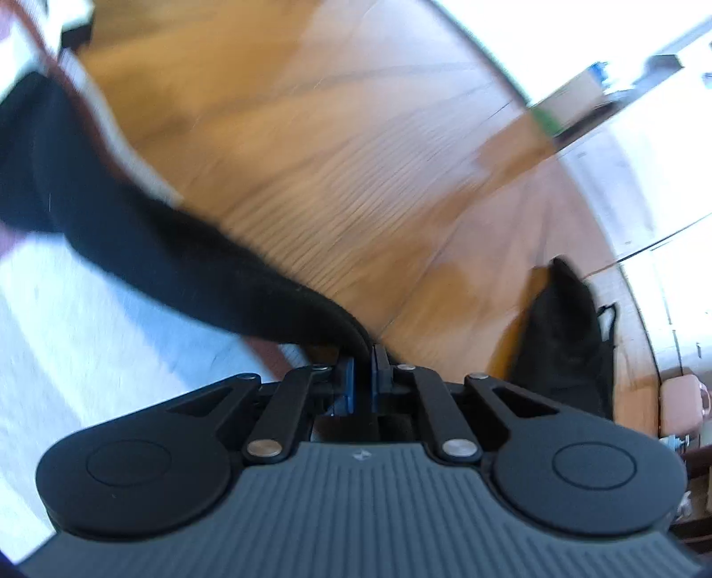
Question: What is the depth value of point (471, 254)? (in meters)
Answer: 0.35

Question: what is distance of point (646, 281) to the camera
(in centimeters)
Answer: 86

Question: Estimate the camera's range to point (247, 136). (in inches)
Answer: 10

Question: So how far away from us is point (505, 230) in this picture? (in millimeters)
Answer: 433

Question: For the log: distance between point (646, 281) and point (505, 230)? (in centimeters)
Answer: 91

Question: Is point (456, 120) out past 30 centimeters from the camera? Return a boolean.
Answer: true

